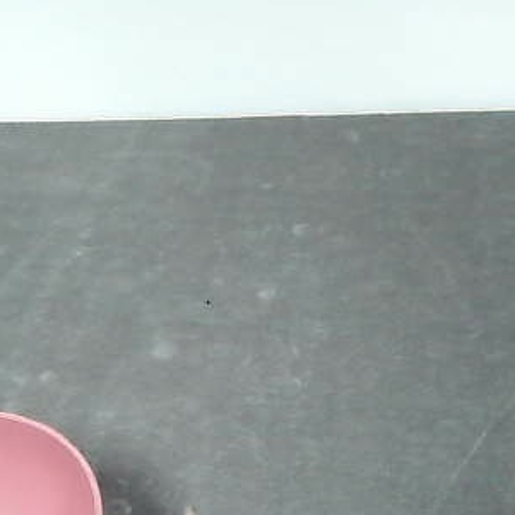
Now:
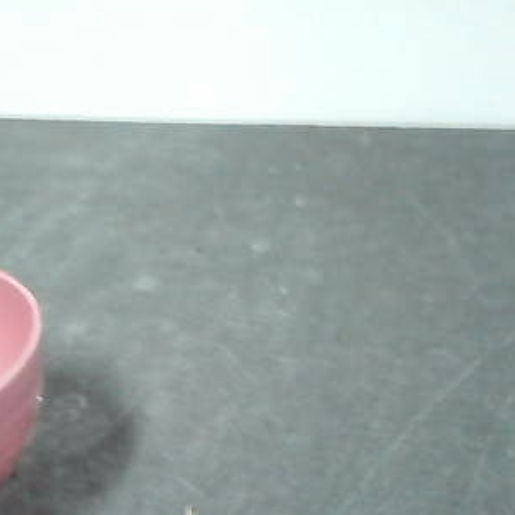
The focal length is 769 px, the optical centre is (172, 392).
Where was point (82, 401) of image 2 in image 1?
[126, 507]
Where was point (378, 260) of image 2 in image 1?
[382, 306]
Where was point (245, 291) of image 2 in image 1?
[259, 355]
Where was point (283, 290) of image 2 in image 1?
[294, 351]
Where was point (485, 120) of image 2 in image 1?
[471, 101]
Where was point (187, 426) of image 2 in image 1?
out of view
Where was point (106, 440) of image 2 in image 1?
out of view
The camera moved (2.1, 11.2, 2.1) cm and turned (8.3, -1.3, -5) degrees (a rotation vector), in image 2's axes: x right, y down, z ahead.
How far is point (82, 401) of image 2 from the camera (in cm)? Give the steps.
Same point in image 1: (126, 507)
Lens distortion: small
Without the rotation = (126, 507) rotated by (-8.3, 1.3, 5) degrees = (127, 620)
Disparity in y = 620 − 401 = 219 px
Pixels from centre = 620 − 392 = 228 px
Depth = (focal length × move down − pixels from centre × move ahead) ÷ disparity = (769 × 11.2 − 228 × 2.1) ÷ 219 = (8612.8 − 478.8) ÷ 219 = 8134 ÷ 219 = 37.1 cm
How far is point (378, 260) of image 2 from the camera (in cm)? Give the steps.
Same point in image 1: (382, 306)
Lens distortion: small
Without the rotation = (382, 306) rotated by (-8.3, 1.3, 5) degrees = (402, 437)
Disparity in y = 437 − 260 = 177 px
Pixels from centre = 437 − 392 = 45 px
Depth = (focal length × move down − pixels from centre × move ahead) ÷ disparity = (769 × 11.2 − 45 × 2.1) ÷ 177 = (8612.8 − 94.5) ÷ 177 = 8518.3 ÷ 177 = 48.1 cm
